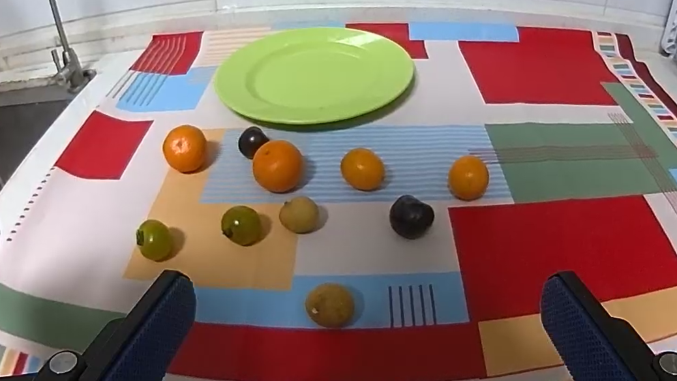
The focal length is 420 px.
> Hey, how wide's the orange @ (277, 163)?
about 3.9 cm
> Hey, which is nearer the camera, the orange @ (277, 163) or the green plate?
the orange
